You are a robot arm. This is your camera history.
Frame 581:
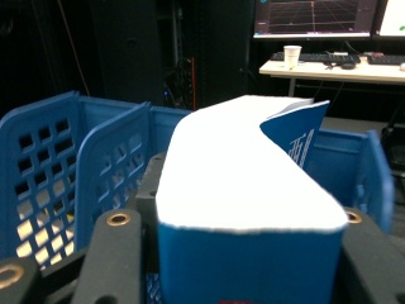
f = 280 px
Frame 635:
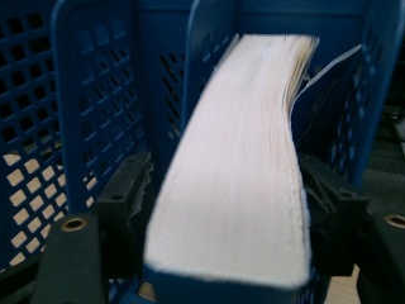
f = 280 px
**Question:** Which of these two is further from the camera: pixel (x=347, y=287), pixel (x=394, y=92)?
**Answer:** pixel (x=394, y=92)

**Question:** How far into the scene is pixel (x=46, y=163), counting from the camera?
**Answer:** 0.26 m

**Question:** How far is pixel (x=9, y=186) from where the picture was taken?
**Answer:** 0.23 m

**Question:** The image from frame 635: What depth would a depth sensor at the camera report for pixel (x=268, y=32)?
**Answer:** 0.19 m

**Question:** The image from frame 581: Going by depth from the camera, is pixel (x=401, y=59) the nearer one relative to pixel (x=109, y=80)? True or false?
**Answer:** false

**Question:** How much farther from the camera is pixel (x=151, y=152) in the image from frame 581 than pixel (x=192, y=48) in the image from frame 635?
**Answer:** 0.12 m

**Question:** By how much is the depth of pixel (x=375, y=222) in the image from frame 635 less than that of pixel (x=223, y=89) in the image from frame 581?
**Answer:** 1.68 m

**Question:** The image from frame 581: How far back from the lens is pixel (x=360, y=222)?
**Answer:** 0.08 m

